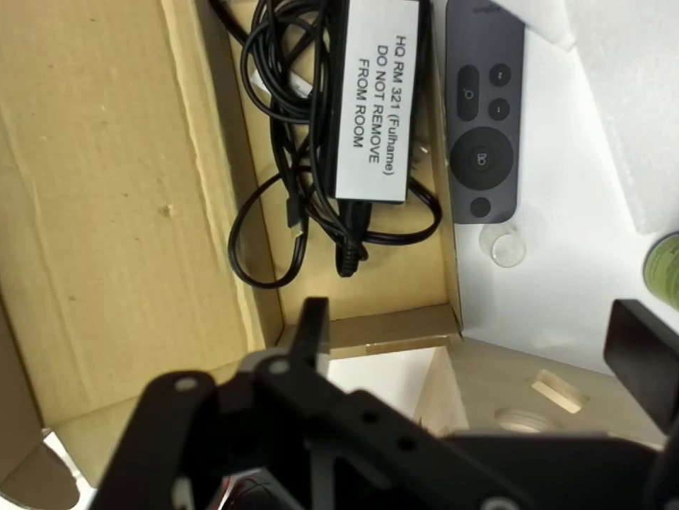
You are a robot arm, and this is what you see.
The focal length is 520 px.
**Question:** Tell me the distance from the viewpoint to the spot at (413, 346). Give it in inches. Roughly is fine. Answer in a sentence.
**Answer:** Its depth is about 13 inches.

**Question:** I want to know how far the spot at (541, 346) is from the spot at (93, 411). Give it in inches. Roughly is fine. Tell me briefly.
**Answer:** About 12 inches, straight-line.

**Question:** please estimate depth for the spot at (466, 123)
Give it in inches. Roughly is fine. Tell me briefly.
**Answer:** Approximately 12 inches.

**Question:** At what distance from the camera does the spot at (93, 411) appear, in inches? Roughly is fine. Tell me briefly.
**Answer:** Approximately 13 inches.

